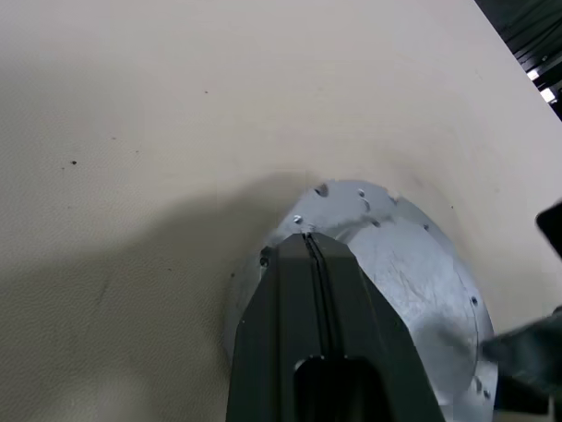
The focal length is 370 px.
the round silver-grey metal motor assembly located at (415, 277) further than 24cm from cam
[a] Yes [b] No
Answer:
[b] No
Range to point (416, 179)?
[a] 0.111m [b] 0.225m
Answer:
[b] 0.225m
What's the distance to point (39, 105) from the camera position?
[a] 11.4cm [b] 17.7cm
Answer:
[a] 11.4cm
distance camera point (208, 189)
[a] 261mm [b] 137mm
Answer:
[b] 137mm
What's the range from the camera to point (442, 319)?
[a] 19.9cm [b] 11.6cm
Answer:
[b] 11.6cm
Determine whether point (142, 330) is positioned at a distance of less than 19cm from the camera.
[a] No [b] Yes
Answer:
[b] Yes
